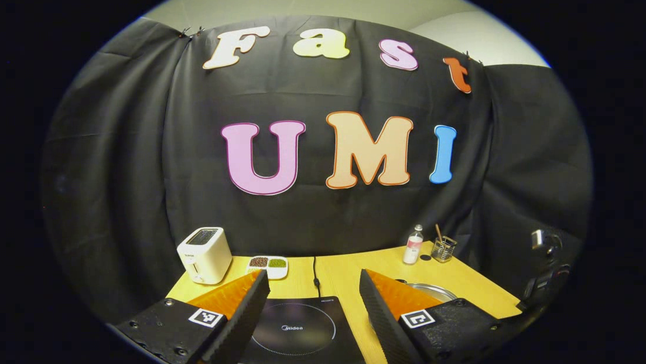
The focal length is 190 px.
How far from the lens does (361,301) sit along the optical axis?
0.427m

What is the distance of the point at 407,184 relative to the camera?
686 millimetres

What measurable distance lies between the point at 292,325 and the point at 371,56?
1.007m

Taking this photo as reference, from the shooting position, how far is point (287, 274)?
561 millimetres

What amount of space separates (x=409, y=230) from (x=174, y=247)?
101.4 centimetres

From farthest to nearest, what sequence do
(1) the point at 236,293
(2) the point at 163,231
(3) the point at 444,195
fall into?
(3) the point at 444,195, (2) the point at 163,231, (1) the point at 236,293

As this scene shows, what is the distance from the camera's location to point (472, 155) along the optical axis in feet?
2.190

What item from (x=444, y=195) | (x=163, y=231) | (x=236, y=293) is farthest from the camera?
(x=444, y=195)

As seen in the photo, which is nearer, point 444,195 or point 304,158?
point 304,158

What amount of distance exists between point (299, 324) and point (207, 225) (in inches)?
20.21

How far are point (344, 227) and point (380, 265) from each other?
22.5cm

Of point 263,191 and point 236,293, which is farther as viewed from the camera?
point 263,191

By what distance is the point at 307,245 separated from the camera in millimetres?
662

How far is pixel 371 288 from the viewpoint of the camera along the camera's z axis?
0.108m

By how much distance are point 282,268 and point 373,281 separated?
0.553 m

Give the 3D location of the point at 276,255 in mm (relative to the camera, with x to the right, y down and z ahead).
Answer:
(-180, 322, 654)

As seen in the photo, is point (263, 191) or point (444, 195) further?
point (444, 195)

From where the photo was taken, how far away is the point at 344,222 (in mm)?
668

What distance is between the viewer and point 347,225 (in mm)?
673

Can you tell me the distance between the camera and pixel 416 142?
66.2 centimetres

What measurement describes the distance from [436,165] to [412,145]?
0.149 m

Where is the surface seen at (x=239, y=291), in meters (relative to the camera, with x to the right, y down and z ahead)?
(-0.054, 0.080, 0.093)

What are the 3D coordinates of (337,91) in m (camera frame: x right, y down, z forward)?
(0.050, -0.351, 0.571)
